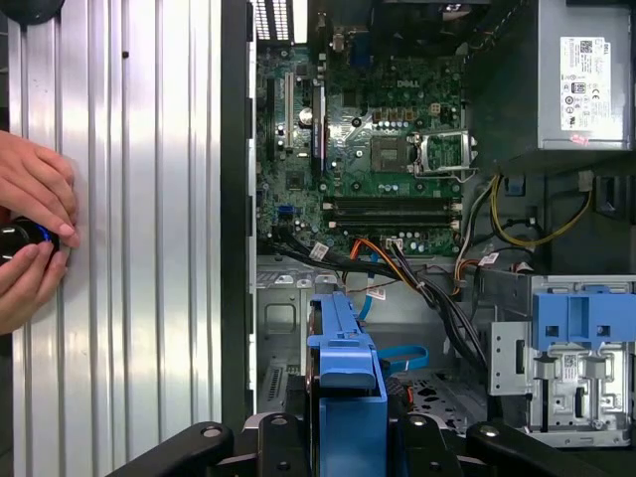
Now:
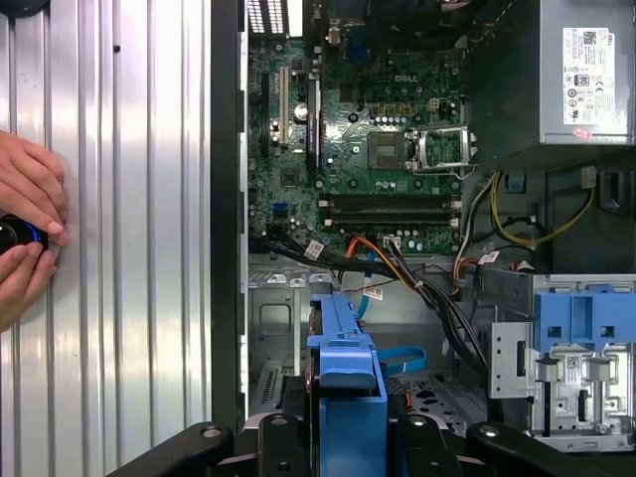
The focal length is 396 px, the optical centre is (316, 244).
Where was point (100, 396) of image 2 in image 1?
[109, 395]
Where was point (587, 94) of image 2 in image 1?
[584, 101]
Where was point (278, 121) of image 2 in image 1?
[283, 126]
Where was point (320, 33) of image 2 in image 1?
[324, 40]
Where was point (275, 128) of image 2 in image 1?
[280, 132]
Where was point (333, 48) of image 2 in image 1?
[337, 54]
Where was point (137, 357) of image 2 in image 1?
[146, 356]
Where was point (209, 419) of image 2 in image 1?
[216, 418]
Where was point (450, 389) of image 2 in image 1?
[451, 386]
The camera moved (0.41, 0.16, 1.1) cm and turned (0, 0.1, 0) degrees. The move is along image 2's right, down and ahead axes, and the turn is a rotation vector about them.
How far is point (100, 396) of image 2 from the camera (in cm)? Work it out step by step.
Same point in image 1: (109, 395)
Lens distortion: small
With the camera's turn undone = (109, 395) rotated by (0, -0.1, 0) degrees = (108, 395)
Shift in x = 108 - 100 = 8 px, too small to triangulate
Depth ≈ 46.5 cm
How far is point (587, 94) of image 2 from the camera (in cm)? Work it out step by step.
Same point in image 1: (584, 101)
Lens distortion: small
With the camera's turn undone = (584, 101) rotated by (0, -0.1, 0) degrees = (583, 101)
Shift in y = 101 - 94 = 7 px, too small to triangulate
Depth ≈ 31.4 cm
